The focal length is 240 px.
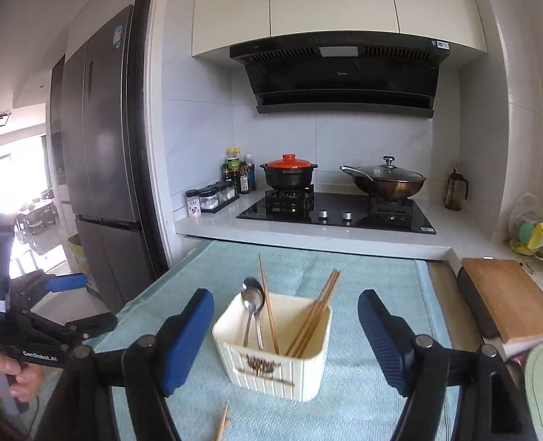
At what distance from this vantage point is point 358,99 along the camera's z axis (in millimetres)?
1005

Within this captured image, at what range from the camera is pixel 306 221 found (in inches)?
35.53

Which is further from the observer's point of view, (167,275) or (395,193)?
(395,193)

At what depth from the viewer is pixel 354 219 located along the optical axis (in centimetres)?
89.2

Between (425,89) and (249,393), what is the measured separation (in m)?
1.24

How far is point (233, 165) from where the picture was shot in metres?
1.27

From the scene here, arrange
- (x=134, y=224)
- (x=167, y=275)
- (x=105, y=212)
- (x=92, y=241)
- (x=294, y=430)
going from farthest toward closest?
(x=92, y=241), (x=105, y=212), (x=134, y=224), (x=167, y=275), (x=294, y=430)

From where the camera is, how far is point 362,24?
637 millimetres

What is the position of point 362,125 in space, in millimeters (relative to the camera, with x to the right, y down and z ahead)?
(461, -494, 1122)

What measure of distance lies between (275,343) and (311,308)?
0.284 ft

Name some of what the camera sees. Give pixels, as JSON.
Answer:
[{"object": "cream utensil holder", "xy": [275, 351]}]

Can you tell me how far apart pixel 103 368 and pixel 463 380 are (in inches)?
5.53

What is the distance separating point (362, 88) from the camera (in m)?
0.94

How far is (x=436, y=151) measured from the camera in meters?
1.01

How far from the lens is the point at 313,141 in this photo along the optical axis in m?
1.24

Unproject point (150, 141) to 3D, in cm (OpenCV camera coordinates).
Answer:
(-45.7, -29.7, 80.0)

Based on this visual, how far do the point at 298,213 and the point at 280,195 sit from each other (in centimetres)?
13.8
